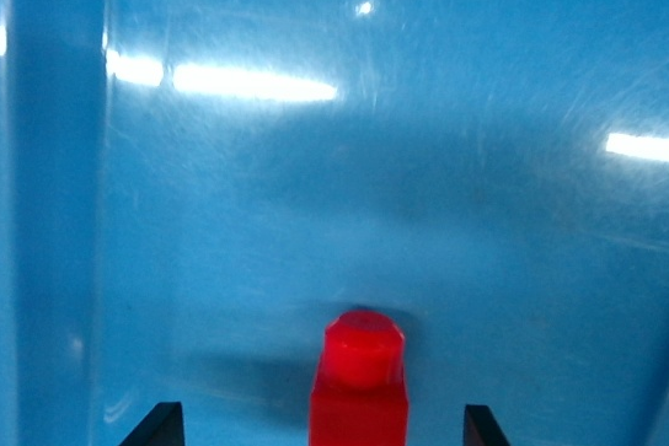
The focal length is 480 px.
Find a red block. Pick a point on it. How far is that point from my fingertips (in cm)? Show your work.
Where the fingertips would meet: at (323, 433), depth ≈ 16.4 cm
Red block: at (358, 396), depth ≈ 15.5 cm
Forward = object depth - fingertip depth = 15.5 - 16.4 = -0.9 cm
Right of the fingertips ≈ 1.2 cm
Down from the fingertips ≈ -1.6 cm
Total distance = √(forward² + right² + down²) = √((-0.9)² + 1.2² + (-1.6)²) = 2.2 cm
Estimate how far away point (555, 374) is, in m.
0.18
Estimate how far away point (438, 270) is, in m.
0.17
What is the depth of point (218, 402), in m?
0.19
